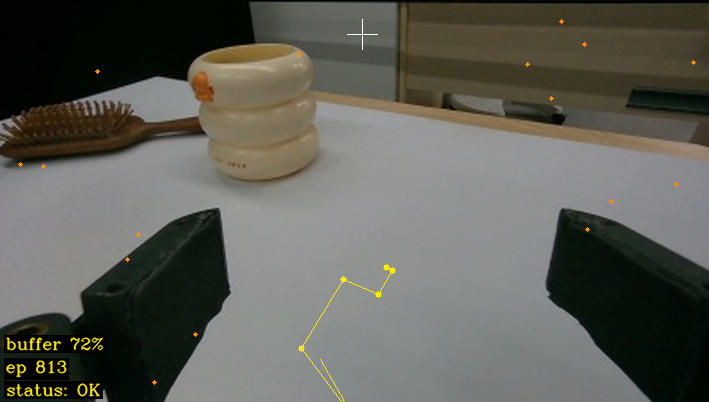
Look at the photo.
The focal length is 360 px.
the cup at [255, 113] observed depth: 11 inches
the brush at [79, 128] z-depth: 15 inches
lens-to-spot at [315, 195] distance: 12 inches
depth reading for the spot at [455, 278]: 9 inches
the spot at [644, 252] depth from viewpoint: 3 inches
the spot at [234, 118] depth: 11 inches
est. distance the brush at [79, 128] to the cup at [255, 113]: 9 inches
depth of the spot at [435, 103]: 70 inches
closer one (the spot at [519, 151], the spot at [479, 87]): The spot at [519, 151]
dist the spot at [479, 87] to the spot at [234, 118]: 51 inches
